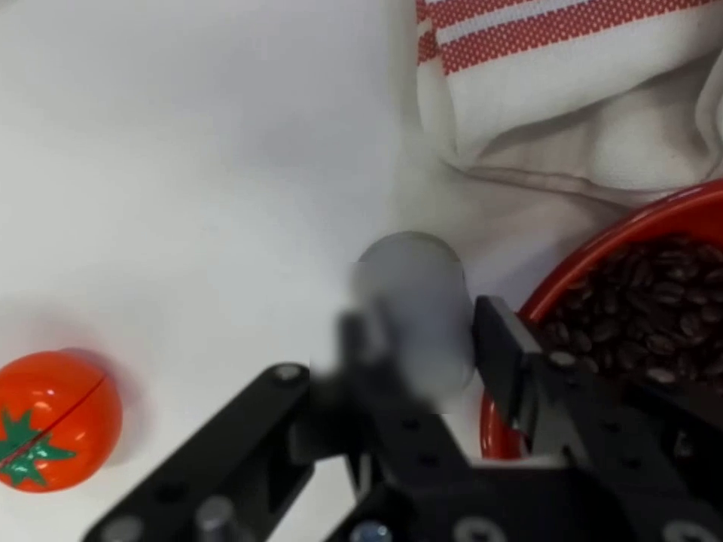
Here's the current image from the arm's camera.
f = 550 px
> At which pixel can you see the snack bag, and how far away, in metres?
I can't find the snack bag in this picture.
> Give the pixel coordinates of a toy tomato.
(47, 421)
> Which one is closer up, the surface at (214, 455) or the surface at (208, 54)? Tell me briefly.
It's the surface at (214, 455).
